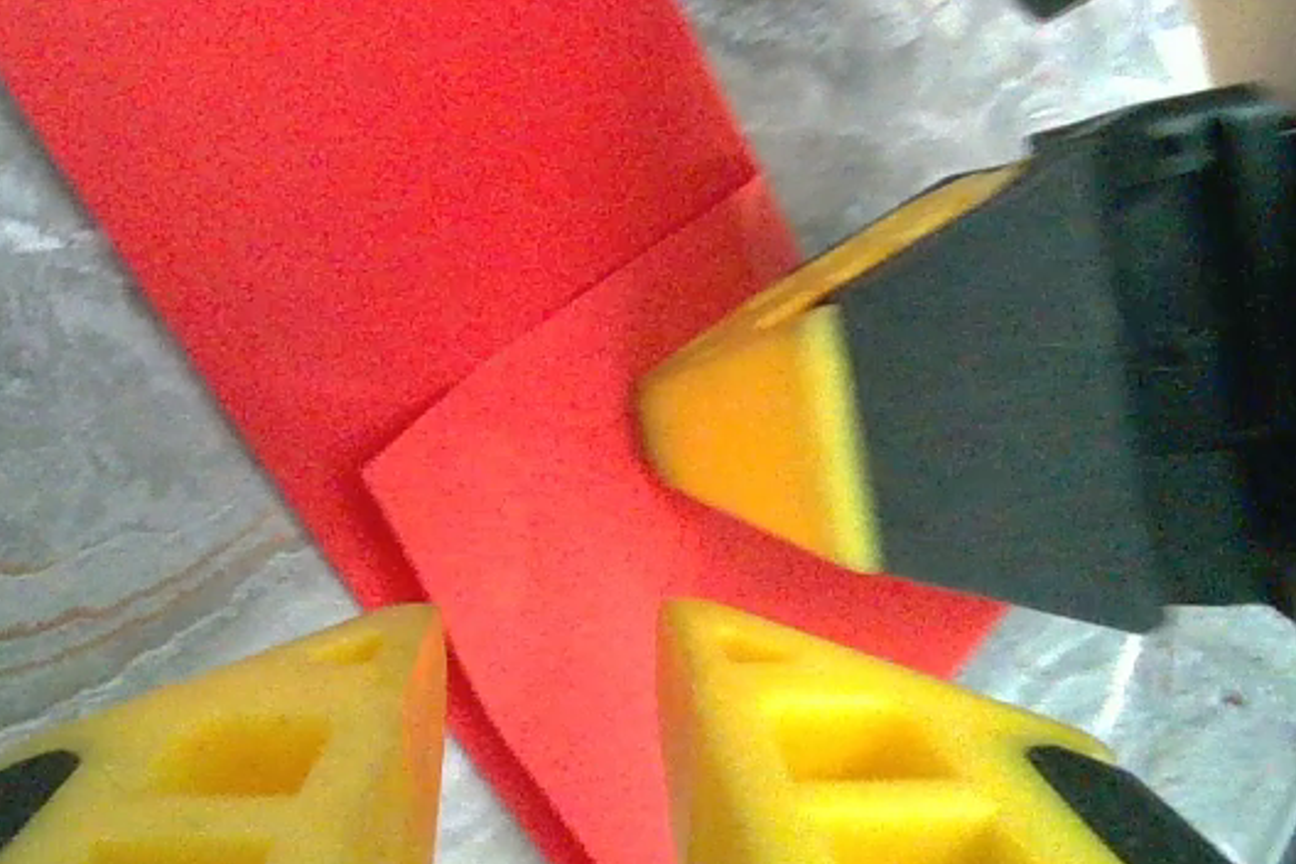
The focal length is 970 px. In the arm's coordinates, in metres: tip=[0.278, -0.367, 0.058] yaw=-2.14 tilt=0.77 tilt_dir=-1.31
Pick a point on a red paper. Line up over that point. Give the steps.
Red paper: pixel (551, 548)
Where the gripper would land: (374, 580)
Offset right in the picture ≈ 0.027 m
Offset up in the picture ≈ 0.002 m
Picture right, in the arm's axes = (cos(yaw), sin(yaw)) = (cos(-2.14), sin(-2.14)) = (-0.539, -0.842)
Picture up, in the arm's axes = (-sin(yaw), cos(yaw)) = (0.842, -0.539)
Move = offset right × picture right + offset up × picture up = 0.027 × (-0.539, -0.842) + 0.002 × (0.842, -0.539) = (-0.013, -0.024) m
Goal = tip + move = (0.278, -0.367) + (-0.013, -0.024) = (0.265, -0.391) m
Distance to move = √((-0.013)² + (-0.024)²) = 0.027 m
Lined up before the move (within 0.02 m)? 0.027 ≥ 0.02, so no
